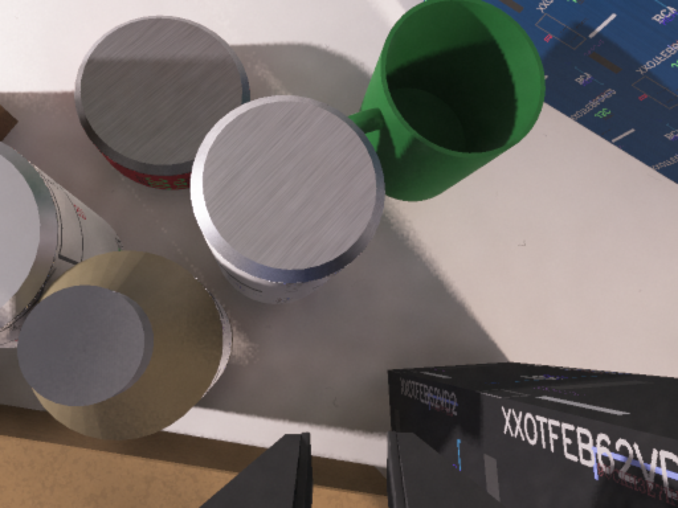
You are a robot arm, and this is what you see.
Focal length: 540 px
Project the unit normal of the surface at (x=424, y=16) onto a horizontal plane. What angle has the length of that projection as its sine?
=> 88°
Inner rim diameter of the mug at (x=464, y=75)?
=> 7.1 centimetres
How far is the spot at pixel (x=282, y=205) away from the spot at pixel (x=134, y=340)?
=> 6.5 centimetres
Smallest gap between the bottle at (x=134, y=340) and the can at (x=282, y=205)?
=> 1.1 centimetres
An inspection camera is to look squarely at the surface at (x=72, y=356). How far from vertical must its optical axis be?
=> 0°
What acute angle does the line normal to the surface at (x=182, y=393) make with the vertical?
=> 59°
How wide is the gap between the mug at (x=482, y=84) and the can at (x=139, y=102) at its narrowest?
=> 3.7 centimetres
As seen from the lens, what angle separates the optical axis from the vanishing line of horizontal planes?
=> 78°
